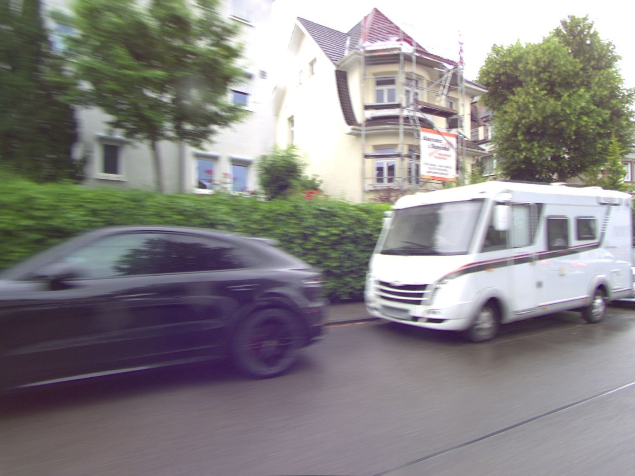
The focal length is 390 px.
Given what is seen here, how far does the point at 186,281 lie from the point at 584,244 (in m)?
7.50

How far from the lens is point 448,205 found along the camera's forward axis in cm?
667

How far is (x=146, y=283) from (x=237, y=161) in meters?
9.82

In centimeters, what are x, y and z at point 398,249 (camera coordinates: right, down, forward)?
(160, 22, 777)

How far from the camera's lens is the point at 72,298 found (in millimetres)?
3407

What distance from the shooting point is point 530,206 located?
6.72 metres

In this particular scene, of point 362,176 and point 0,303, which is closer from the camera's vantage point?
point 0,303

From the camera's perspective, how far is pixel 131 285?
3669 millimetres

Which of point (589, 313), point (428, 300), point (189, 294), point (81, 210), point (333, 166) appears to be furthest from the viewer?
point (333, 166)

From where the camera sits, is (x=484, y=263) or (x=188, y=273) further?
(x=484, y=263)

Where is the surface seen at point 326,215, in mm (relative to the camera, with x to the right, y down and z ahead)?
(209, -524, 9370)

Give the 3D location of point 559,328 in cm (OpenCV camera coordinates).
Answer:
(439, 157, 712)

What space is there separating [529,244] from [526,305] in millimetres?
1001

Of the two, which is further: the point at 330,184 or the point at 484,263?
the point at 330,184

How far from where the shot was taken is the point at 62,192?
6.59 metres

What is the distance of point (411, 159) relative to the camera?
1813 cm

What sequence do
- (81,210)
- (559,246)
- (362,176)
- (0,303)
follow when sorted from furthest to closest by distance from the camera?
1. (362,176)
2. (559,246)
3. (81,210)
4. (0,303)

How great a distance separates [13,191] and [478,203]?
7465mm

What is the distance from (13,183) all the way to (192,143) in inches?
168

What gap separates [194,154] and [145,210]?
5.50 metres

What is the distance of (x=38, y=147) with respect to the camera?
7.32 meters

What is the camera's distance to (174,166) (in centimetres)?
1134

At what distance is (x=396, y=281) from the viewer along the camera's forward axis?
21.4 feet
